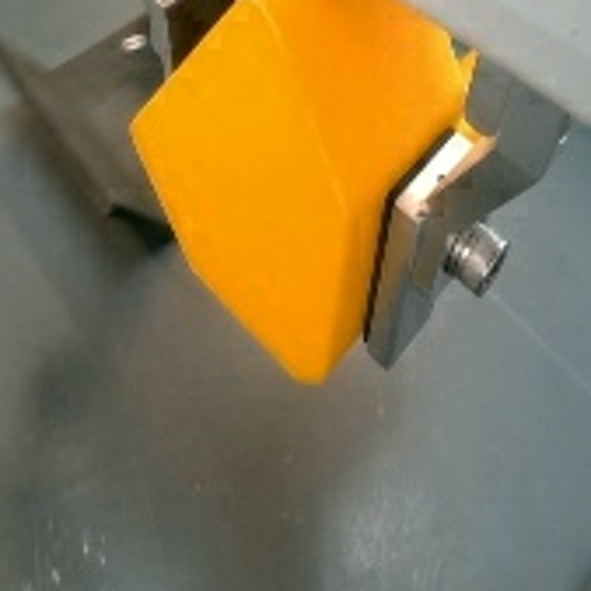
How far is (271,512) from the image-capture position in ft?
0.70

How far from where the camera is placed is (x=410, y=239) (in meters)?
0.12

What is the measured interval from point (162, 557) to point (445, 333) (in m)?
0.14

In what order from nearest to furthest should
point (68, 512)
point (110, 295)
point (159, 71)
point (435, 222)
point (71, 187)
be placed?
point (435, 222) < point (68, 512) < point (110, 295) < point (71, 187) < point (159, 71)

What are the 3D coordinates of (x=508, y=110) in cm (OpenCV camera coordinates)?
(3.6, -2.4, 9.6)

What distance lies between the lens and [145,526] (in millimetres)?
206

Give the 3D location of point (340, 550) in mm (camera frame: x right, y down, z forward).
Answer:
(17, 74, 207)

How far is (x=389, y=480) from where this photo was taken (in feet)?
0.73

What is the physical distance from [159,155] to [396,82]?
0.06 m

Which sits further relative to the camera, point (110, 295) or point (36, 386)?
point (110, 295)

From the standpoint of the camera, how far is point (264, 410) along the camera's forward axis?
232mm

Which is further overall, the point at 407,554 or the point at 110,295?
the point at 110,295

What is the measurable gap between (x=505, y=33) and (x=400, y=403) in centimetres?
17.7

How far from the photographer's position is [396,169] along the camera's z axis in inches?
4.71

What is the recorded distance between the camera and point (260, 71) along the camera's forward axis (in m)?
0.11

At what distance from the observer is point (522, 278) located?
27.4 cm

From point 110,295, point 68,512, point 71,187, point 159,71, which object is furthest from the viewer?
point 159,71

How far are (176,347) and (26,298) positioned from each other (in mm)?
75

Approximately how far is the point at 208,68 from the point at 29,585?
6.31 inches

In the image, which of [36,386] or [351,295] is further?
[36,386]

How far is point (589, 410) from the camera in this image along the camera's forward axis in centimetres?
24.2

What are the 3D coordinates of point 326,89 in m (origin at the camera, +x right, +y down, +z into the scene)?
(0.006, -0.031, 0.111)

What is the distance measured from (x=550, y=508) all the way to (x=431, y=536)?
0.05m
